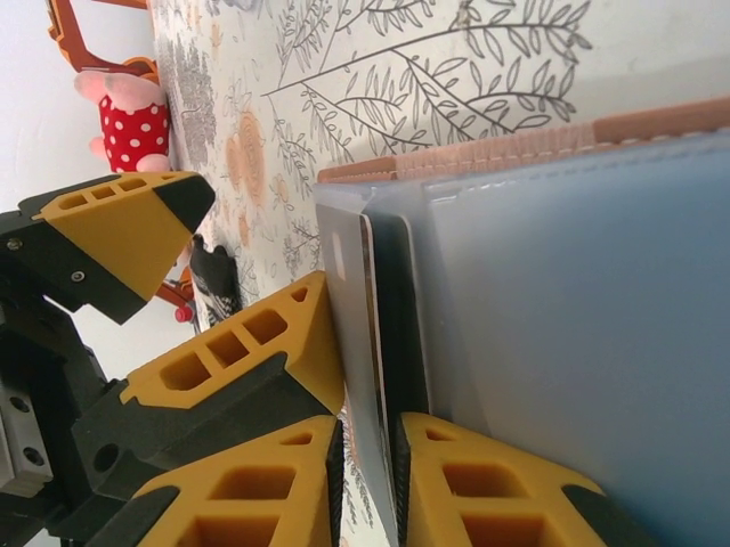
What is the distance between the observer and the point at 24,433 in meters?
0.115

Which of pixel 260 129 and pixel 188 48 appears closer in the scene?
pixel 260 129

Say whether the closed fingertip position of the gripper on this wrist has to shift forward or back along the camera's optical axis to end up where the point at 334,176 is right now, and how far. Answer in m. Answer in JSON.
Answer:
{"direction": "forward", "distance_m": 0.045}

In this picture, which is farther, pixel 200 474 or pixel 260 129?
pixel 260 129

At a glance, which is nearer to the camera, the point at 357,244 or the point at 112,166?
the point at 357,244

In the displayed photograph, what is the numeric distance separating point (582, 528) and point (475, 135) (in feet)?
0.211

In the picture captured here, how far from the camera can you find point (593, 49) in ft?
0.198

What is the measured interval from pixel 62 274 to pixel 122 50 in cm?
49.8

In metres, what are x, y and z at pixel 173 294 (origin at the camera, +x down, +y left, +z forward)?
(0.032, 0.282, 0.657)

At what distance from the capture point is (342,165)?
5.22 inches

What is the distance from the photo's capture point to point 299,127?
15.9 cm

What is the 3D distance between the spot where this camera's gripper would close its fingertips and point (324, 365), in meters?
0.033

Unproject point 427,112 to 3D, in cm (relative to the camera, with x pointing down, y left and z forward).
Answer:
(-3.4, -1.3, 9.5)

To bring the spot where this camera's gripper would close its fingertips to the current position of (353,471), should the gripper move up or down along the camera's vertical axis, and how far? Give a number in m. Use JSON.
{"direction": "down", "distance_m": 0.044}

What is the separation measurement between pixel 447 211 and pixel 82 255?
0.166 metres

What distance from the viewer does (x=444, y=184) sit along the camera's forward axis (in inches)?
3.11

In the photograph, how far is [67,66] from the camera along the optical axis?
53.0cm

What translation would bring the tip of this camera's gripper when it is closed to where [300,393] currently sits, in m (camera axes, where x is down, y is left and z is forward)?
(-0.003, 0.018, 0.023)

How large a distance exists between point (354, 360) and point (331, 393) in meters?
0.016

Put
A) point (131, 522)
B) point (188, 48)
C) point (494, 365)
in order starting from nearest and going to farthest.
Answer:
point (131, 522)
point (494, 365)
point (188, 48)

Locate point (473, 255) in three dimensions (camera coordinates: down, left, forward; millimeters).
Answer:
(-3, -18, 75)

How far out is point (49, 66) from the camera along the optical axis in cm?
52.2

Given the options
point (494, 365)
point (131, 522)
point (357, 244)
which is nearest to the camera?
point (131, 522)

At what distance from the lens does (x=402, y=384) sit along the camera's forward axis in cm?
9.8

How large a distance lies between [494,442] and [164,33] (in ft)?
1.512

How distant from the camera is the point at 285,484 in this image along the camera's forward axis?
7.2cm

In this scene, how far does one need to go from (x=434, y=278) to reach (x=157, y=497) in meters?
0.056
